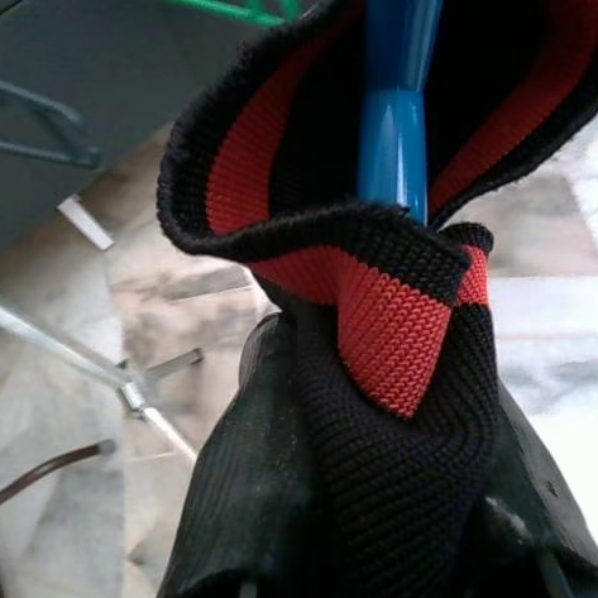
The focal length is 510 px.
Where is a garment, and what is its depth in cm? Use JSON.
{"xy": [406, 424], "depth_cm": 5.7}
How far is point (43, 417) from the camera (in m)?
1.035
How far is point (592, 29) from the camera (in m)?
0.065
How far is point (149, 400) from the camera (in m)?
0.664
